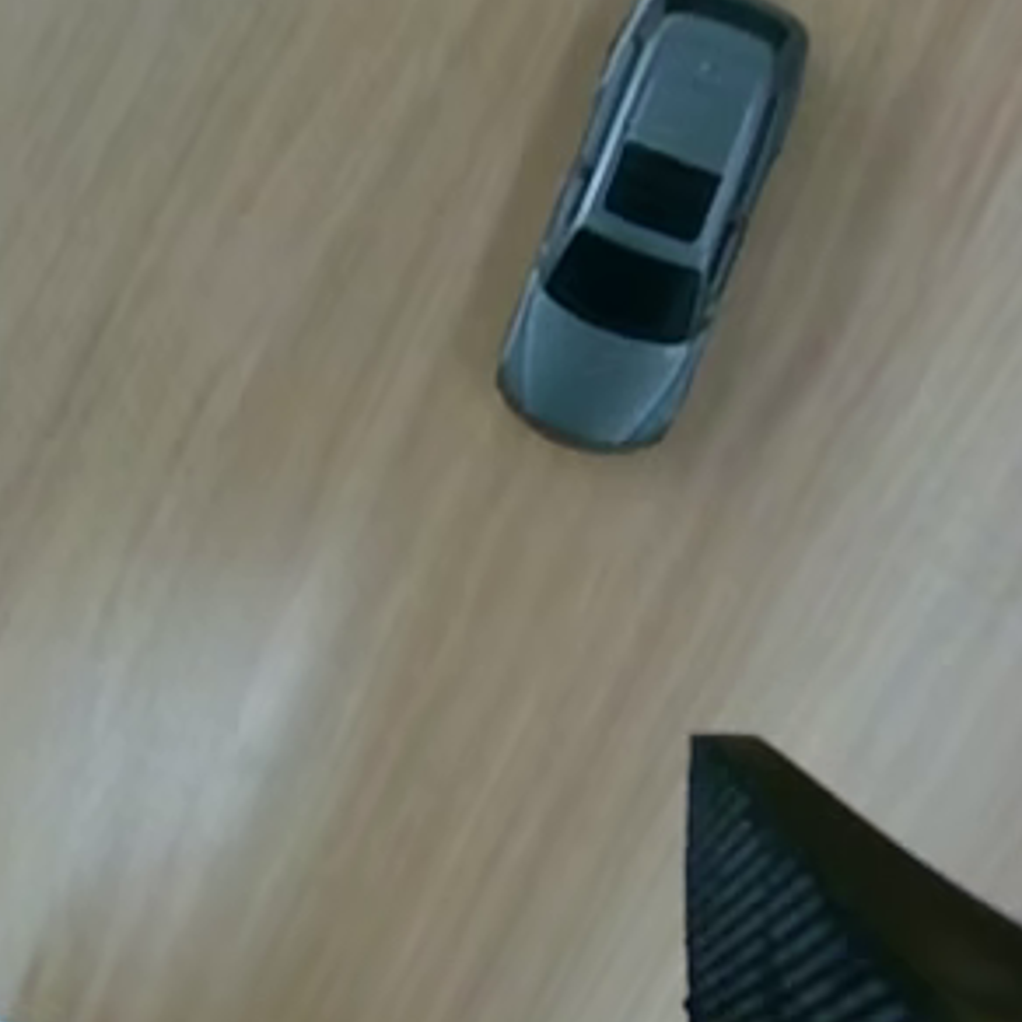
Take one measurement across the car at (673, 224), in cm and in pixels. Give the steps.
Actual size ≈ 2.6 cm
Endpoints: (565, 183), (741, 250)
Apparent size = √((741 - 565)² + (250 - 183)²) = 188 px
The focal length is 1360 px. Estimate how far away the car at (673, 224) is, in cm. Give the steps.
Depth = focal length × actual size / apparent size = 1360 × 2.6 / 188 = 18.8 cm
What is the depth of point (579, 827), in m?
0.212
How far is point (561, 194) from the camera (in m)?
0.189
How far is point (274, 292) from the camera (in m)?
0.205
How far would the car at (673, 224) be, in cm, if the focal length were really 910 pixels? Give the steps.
Depth = focal length × actual size / apparent size = 910 × 2.6 / 188 = 12.6 cm
